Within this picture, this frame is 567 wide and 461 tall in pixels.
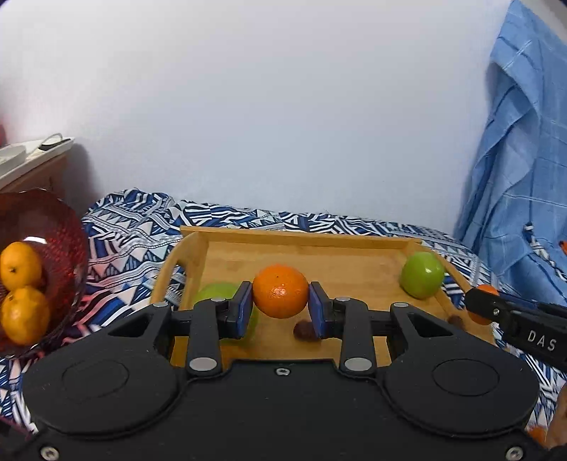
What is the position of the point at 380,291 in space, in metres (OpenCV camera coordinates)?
(0.119, 0.082, 0.300)

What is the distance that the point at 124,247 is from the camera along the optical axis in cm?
32.7

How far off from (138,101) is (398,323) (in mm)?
539

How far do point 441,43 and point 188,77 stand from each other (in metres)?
0.521

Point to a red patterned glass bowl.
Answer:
(67,248)

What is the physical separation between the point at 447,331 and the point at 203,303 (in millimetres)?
91

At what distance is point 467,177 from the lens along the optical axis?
1.786 ft

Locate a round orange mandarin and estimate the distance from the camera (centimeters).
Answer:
[280, 292], 13.7 centimeters

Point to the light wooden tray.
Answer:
(301, 236)

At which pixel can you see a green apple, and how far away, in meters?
[421,275], 0.276 meters

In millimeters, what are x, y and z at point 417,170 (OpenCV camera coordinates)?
(304, -120, 530)

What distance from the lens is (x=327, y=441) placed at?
0.037 meters

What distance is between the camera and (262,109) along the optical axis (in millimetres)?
454

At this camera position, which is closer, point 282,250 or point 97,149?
point 282,250

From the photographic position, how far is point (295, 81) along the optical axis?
1.414ft

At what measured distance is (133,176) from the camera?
492 millimetres

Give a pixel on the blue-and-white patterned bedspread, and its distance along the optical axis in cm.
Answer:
(135,227), 37.6 cm

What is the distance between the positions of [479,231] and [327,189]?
1.350 feet

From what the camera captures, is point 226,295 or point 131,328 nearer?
point 131,328

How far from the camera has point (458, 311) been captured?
25.9 cm

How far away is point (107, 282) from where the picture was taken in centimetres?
26.6

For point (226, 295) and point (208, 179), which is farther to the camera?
point (208, 179)
